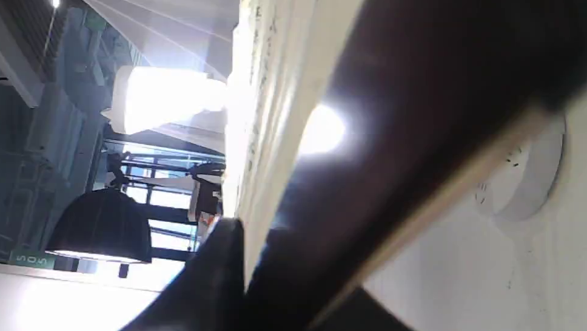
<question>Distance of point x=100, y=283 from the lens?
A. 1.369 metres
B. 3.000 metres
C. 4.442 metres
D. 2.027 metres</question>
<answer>C</answer>
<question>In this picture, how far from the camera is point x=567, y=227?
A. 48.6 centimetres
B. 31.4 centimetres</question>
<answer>A</answer>
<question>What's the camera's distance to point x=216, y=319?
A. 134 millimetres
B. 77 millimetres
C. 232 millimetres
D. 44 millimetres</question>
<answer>B</answer>
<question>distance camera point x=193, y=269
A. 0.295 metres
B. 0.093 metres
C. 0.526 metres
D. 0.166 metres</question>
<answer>B</answer>
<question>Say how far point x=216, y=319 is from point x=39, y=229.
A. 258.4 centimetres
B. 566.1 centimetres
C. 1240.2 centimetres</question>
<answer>B</answer>
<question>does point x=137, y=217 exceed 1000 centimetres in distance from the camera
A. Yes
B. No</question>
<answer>B</answer>
